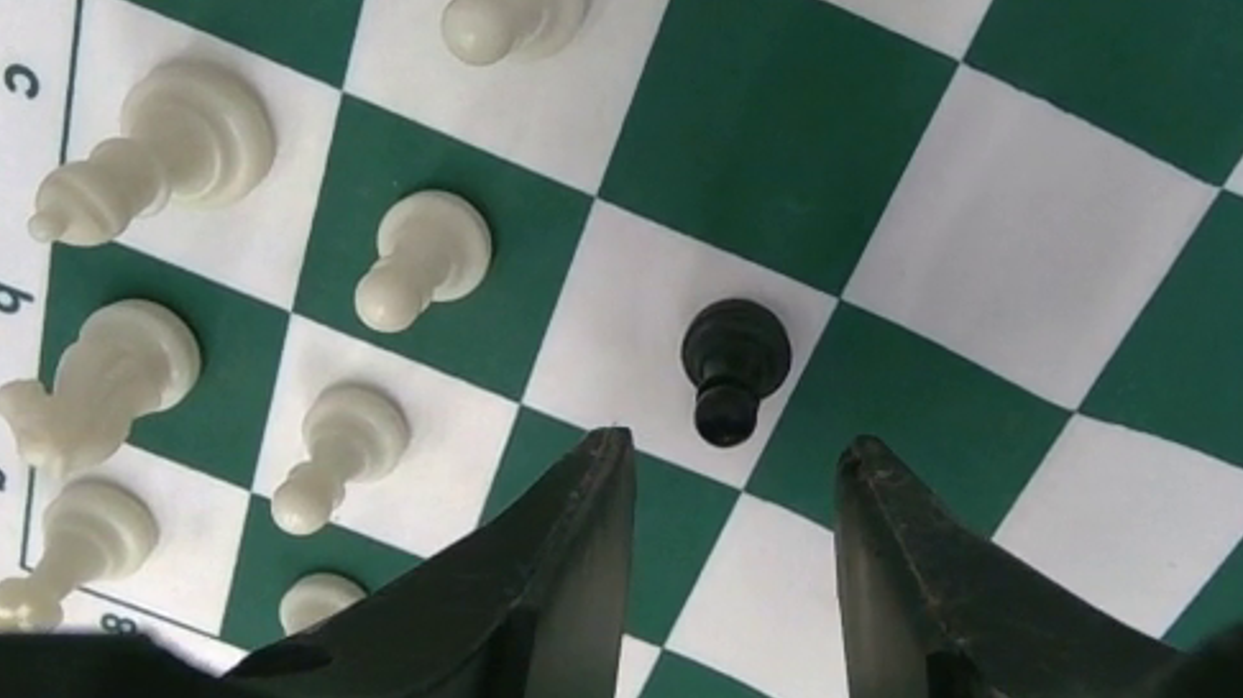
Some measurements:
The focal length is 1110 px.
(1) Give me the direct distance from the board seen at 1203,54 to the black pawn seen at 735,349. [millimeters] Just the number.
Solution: 72
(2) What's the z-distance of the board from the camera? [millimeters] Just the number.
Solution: 137
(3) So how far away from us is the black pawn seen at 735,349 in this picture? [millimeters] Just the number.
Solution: 156
